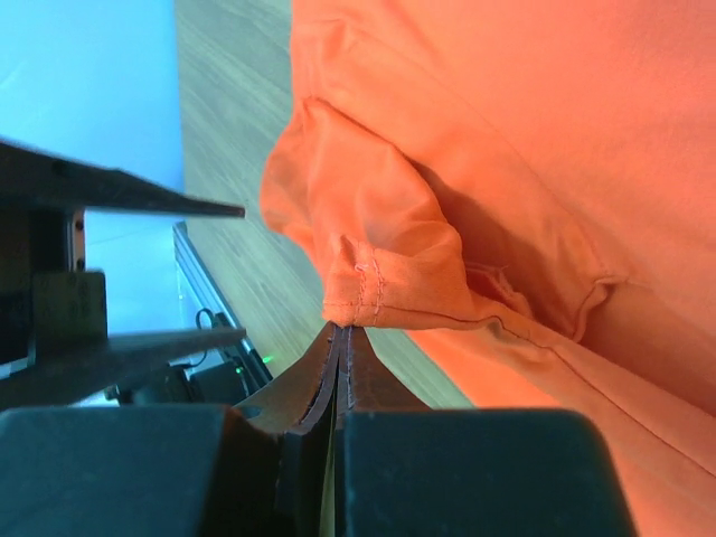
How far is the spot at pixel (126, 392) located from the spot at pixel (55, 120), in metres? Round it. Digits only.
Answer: 0.33
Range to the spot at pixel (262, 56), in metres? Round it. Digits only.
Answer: 0.32
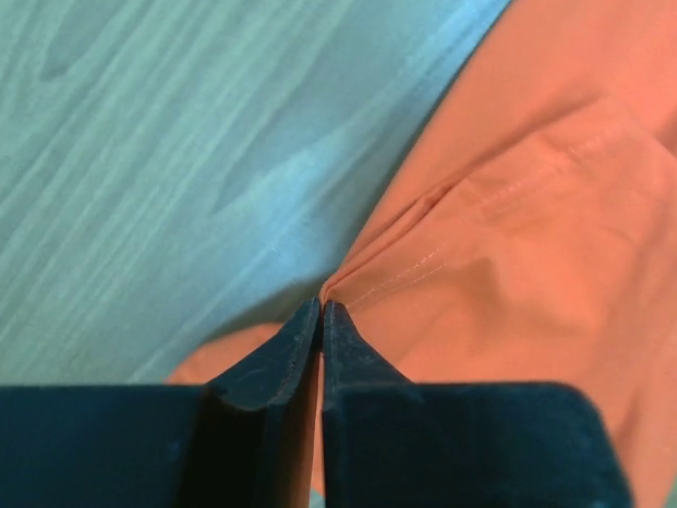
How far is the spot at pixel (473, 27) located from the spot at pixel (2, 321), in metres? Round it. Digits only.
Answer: 0.27
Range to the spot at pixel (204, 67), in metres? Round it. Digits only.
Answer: 0.18
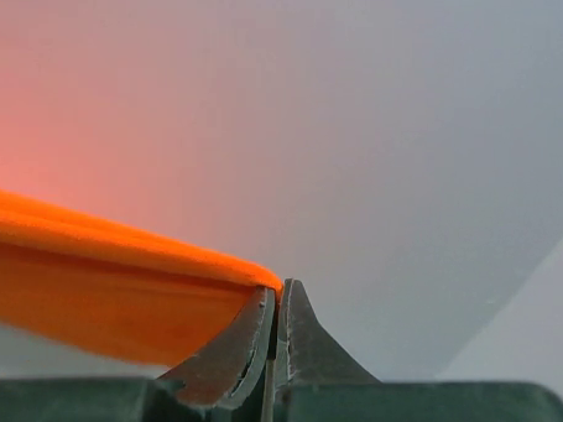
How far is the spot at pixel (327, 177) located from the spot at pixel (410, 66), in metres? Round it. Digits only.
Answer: 0.10
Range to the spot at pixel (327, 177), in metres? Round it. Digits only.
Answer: 0.38
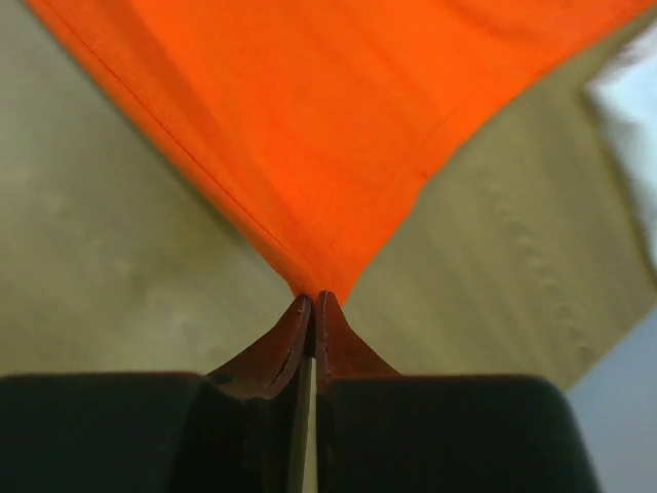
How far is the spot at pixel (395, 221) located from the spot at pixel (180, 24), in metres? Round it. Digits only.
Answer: 0.17
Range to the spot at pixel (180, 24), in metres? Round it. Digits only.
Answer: 0.20
